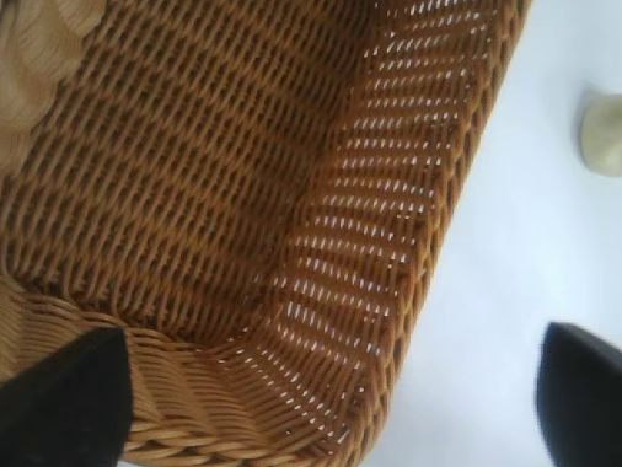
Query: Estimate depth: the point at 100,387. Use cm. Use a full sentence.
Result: In camera coordinates, the point at 100,387 has a depth of 11.0 centimeters.
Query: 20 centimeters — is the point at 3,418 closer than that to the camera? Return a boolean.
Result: True
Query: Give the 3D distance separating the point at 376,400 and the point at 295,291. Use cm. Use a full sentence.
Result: Going straight from the point at 376,400 to the point at 295,291 covers 7.3 centimeters.
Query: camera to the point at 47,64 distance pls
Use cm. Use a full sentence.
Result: Seen from the camera, the point at 47,64 lies at a depth of 22.6 centimeters.
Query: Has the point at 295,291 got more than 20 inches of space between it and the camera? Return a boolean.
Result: False
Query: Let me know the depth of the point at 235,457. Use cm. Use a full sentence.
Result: From the lens, the point at 235,457 is about 21.7 centimeters away.
